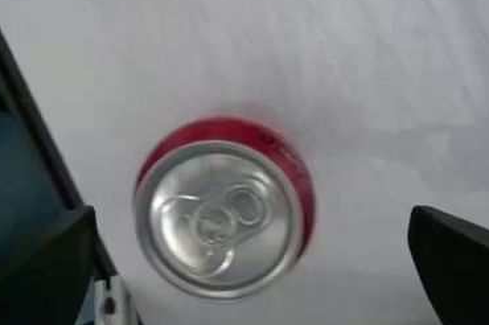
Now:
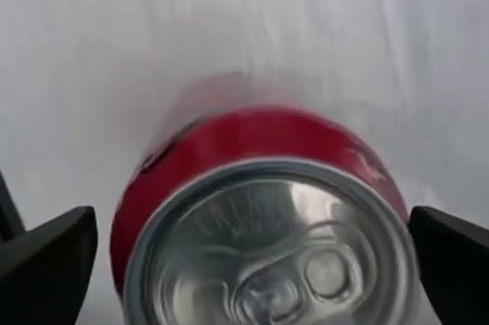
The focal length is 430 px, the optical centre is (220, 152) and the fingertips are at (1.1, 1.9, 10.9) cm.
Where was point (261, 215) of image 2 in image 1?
[212, 174]
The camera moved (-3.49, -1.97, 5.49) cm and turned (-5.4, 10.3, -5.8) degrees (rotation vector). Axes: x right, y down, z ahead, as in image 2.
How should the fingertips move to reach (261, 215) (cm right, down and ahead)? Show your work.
Same point in image 1: (212, 174)
Lens distortion: small
Corrected for the turn = (212, 174) rotated by (5.4, -10.3, 5.8) degrees = (133, 129)
Parallax in x = 133 - 261 = -128 px
Pixels from centre = 133 - 220 = -87 px
Depth = (focal length × move right - pixels from centre × move ahead) / parallax = (430 × (-3.49) - (-87) × 5.49) / (-128) = (-1500.7 - (-477.63)) / (-128) = -1023.07 / (-128) = 8.0 cm
Right of the camera = (x - centre x) × depth / focal length = (261 - 220) × 8.0 / 430 = 0.8 cm
Down from the camera = (y - centre y) × depth / focal length = (215 - 152) × 8.0 / 430 = 1.2 cm
From the fingertips = (right, down, depth) - fingertips = (0.8, 1.2, 8.0) - (1.1, 1.9, 10.9) = (-0.3, -0.7, -2.9) cm
Between the fingers? maybe
